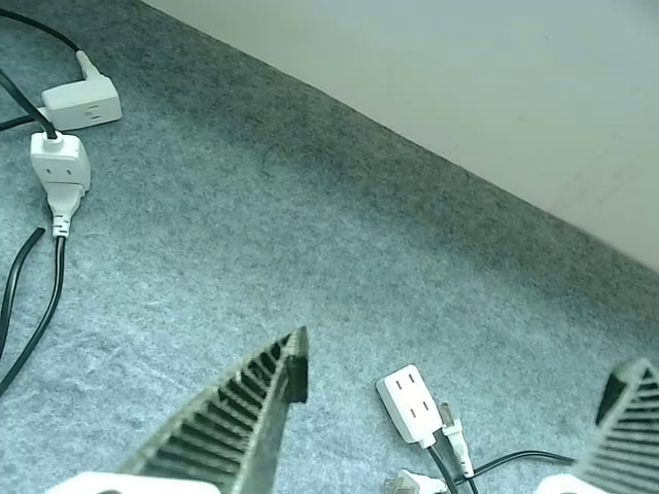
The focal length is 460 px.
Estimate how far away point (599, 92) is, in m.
0.376
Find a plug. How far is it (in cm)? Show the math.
Pixel: (410, 406)
Endpoints: (394, 373), (430, 445)
Size in pixels = √((430 - 394)² + (445 - 373)²) = 80 px
Actual size ≈ 5.6 cm
Depth = focal length · actual size / size in pixels = 460 · 5.6 / 80 = 32.2 cm
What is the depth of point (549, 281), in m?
0.460
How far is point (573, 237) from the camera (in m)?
0.497
